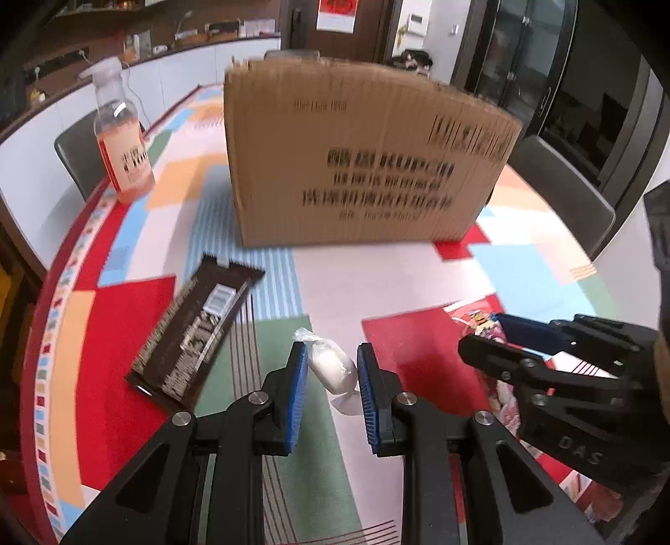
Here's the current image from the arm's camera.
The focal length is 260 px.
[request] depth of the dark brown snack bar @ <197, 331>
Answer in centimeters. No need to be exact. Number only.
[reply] 16
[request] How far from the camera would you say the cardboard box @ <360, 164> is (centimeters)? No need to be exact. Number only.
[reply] 16
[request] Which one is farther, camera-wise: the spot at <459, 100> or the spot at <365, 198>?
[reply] spot at <365, 198>
